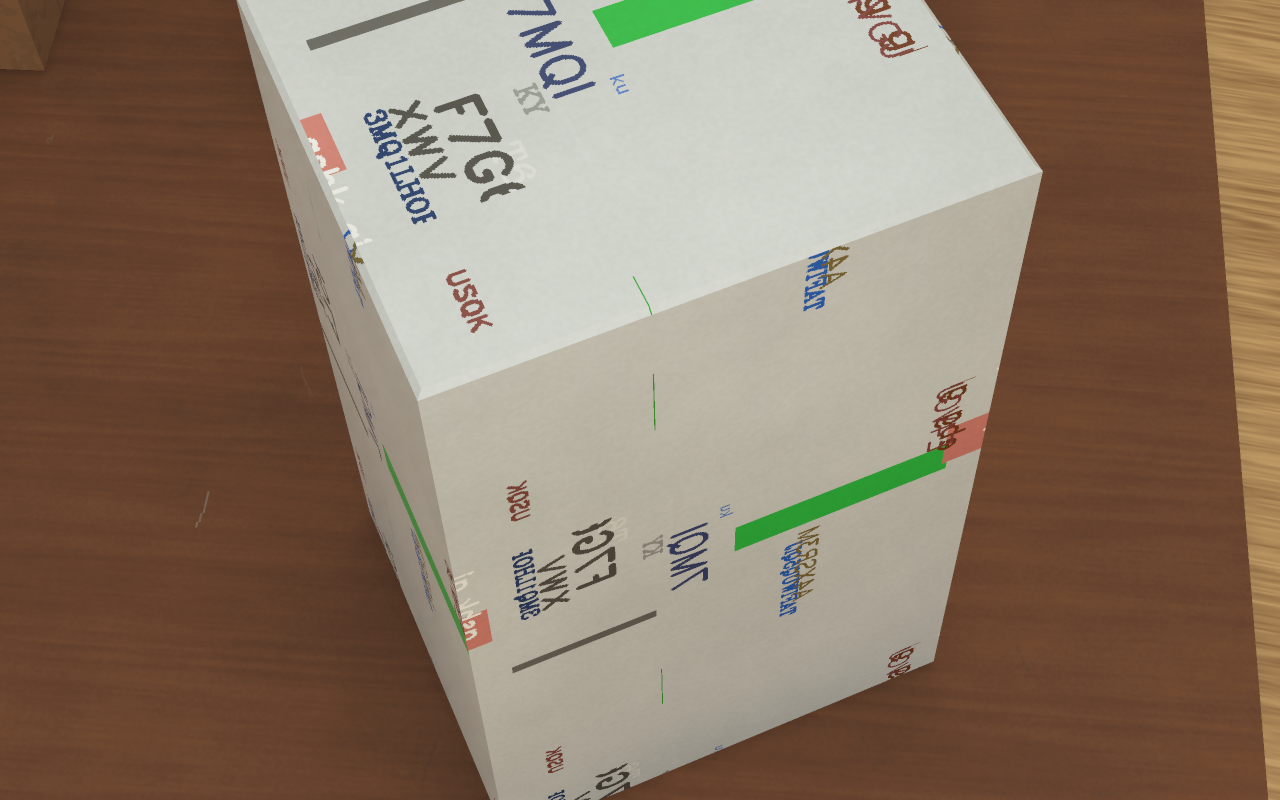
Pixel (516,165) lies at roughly 24.4 cm from the camera.
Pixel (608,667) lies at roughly 30.1 cm from the camera.
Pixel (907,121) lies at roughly 24.6 cm from the camera.
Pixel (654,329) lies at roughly 23.5 cm from the camera.
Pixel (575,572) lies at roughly 27.4 cm from the camera.
